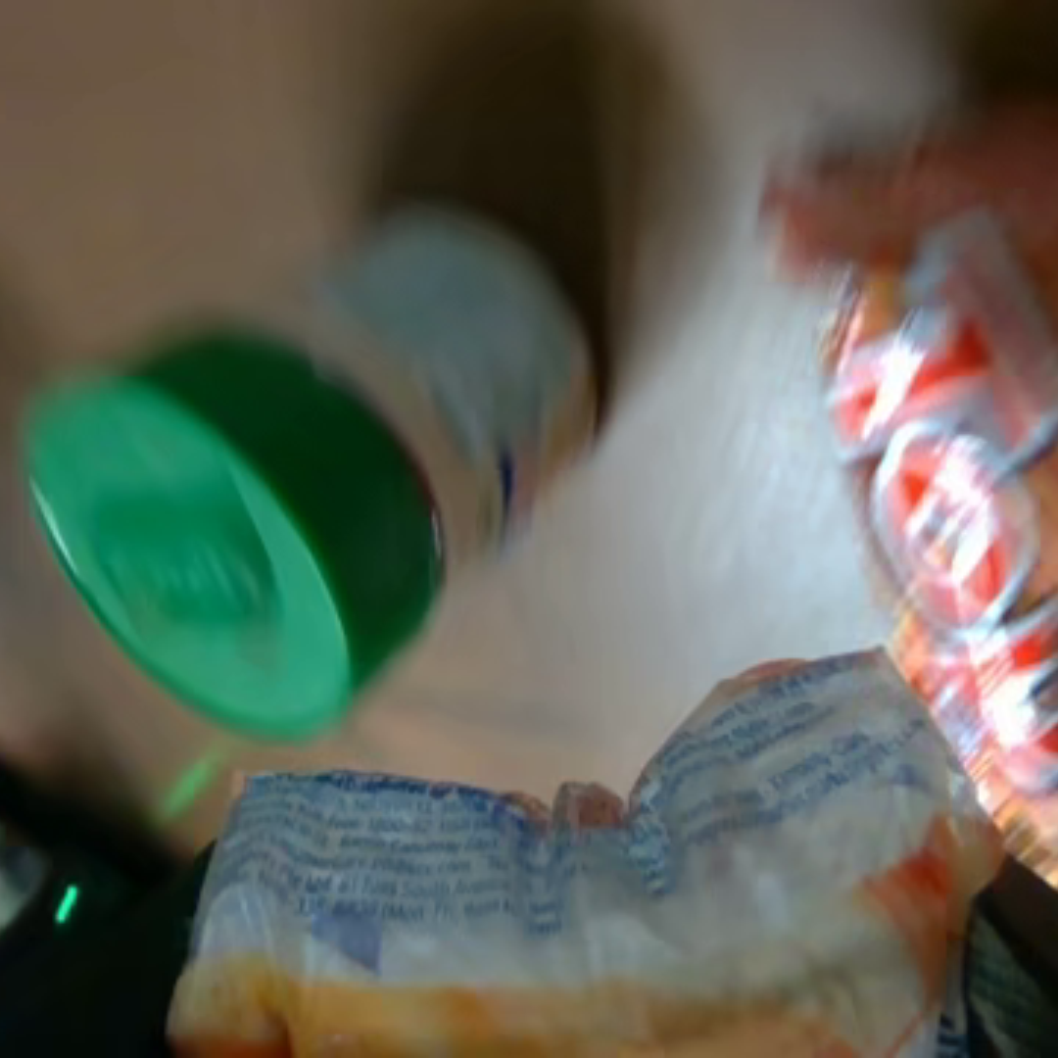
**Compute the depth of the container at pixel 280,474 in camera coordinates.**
128 millimeters

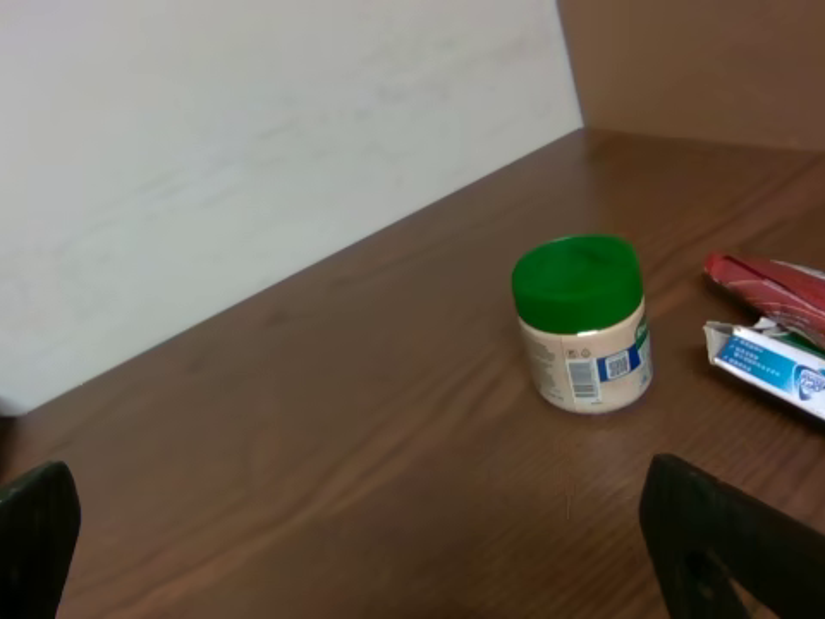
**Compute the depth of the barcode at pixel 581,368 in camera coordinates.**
299 millimeters

